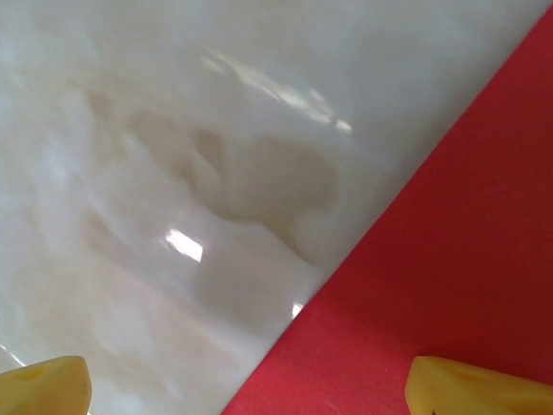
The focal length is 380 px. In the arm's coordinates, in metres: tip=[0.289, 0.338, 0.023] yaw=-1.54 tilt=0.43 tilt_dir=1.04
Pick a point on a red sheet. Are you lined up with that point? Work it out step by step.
Red sheet: at (419, 315)
Where the gripper would land: (268, 347)
Error right in the image: about 0.038 m
Error up in the image: about 0.017 m
Image right, in the arm's axes = (cos(yaw), sin(yaw)) = (cos(-1.54), sin(-1.54)) = (0.031, -1.000)
Image up, in the arm's axes = (-sin(yaw), cos(yaw)) = (1.000, 0.031)
Move = error right * image right + error up * image up = 0.038 * (0.031, -1.000) + 0.017 * (1.000, 0.031) = (0.018, -0.037) m
New position = tip + move = (0.289, 0.338) + (0.018, -0.037) = (0.307, 0.301) m
Distance to move = sqrt(0.018^2 + (-0.037)^2) = 0.041 m
Lined up (within 0.02 m)? 0.041 >= 0.02, so no
